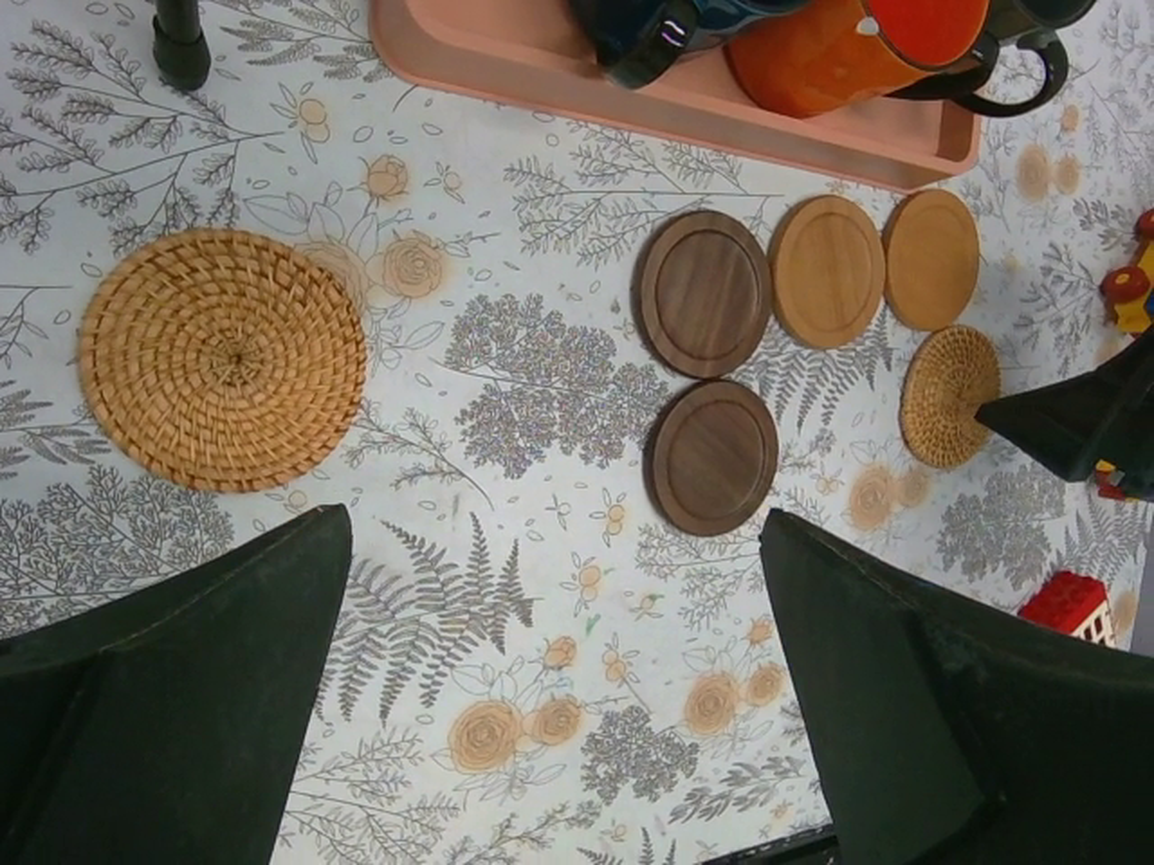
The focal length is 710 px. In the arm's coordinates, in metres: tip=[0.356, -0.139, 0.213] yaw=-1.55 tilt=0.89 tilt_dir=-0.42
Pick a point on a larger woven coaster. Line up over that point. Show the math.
Larger woven coaster: pixel (222, 346)
Where the gripper would land: (362, 440)
Error right in the picture ≈ -0.056 m
Error up in the picture ≈ 0.041 m
Picture right, in the arm's axes = (cos(yaw), sin(yaw)) = (cos(-1.55), sin(-1.55)) = (0.021, -1.000)
Picture up, in the arm's axes = (-sin(yaw), cos(yaw)) = (1.000, 0.021)
Move = error right × picture right + error up × picture up = -0.056 × (0.021, -1.000) + 0.041 × (1.000, 0.021) = (0.040, 0.057) m
New position = tip + move = (0.356, -0.139) + (0.040, 0.057) = (0.396, -0.082) m
Distance to move = √(0.040² + 0.057²) = 0.070 m
Lined up before the move (within 0.02 m)? 0.070 ≥ 0.02, so no
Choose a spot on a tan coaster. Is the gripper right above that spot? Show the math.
Tan coaster: pixel (826, 253)
Where the gripper would land: (362, 440)
Error right in the picture ≈ 0.268 m
Error up in the picture ≈ 0.101 m
Picture right, in the arm's axes = (cos(yaw), sin(yaw)) = (cos(-1.55), sin(-1.55)) = (0.021, -1.000)
Picture up, in the arm's axes = (-sin(yaw), cos(yaw)) = (1.000, 0.021)
Move = error right × picture right + error up × picture up = 0.268 × (0.021, -1.000) + 0.101 × (1.000, 0.021) = (0.107, -0.266) m
New position = tip + move = (0.356, -0.139) + (0.107, -0.266) = (0.463, -0.405) m
Distance to move = √(0.107² + (-0.266)²) = 0.287 m
Lined up (within 0.02 m)? 0.287 ≥ 0.02, so no
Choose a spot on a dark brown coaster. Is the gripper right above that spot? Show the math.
Dark brown coaster: pixel (704, 287)
Where the gripper would land: (362, 440)
Error right in the picture ≈ 0.181 m
Error up in the picture ≈ 0.076 m
Picture right, in the arm's axes = (cos(yaw), sin(yaw)) = (cos(-1.55), sin(-1.55)) = (0.021, -1.000)
Picture up, in the arm's axes = (-sin(yaw), cos(yaw)) = (1.000, 0.021)
Move = error right × picture right + error up × picture up = 0.181 × (0.021, -1.000) + 0.076 × (1.000, 0.021) = (0.080, -0.179) m
New position = tip + move = (0.356, -0.139) + (0.080, -0.179) = (0.436, -0.318) m
Distance to move = √(0.080² + (-0.179)²) = 0.196 m
Lined up (within 0.02 m)? 0.196 ≥ 0.02, so no
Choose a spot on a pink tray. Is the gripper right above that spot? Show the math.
Pink tray: pixel (518, 53)
Where the gripper would land: (362, 440)
Error right in the picture ≈ 0.057 m
Error up in the picture ≈ 0.162 m
Picture right, in the arm's axes = (cos(yaw), sin(yaw)) = (cos(-1.55), sin(-1.55)) = (0.021, -1.000)
Picture up, in the arm's axes = (-sin(yaw), cos(yaw)) = (1.000, 0.021)
Move = error right × picture right + error up × picture up = 0.057 × (0.021, -1.000) + 0.162 × (1.000, 0.021) = (0.163, -0.054) m
New position = tip + move = (0.356, -0.139) + (0.163, -0.054) = (0.519, -0.193) m
Distance to move = √(0.163² + (-0.054)²) = 0.172 m
Lined up (within 0.02 m)? 0.172 ≥ 0.02, so no
